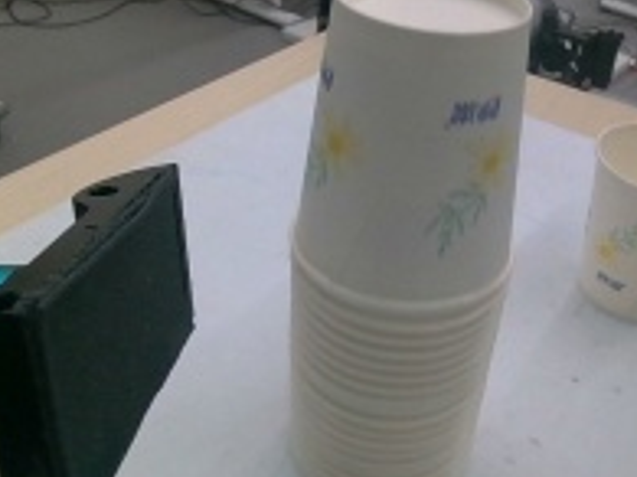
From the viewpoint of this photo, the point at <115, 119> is 174.7 centimetres away.
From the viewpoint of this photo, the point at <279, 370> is 31.6 centimetres away.
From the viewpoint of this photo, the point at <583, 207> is 42.3 centimetres away.
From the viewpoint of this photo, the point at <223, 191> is 42.4 centimetres away.
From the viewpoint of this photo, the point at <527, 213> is 41.5 centimetres away.
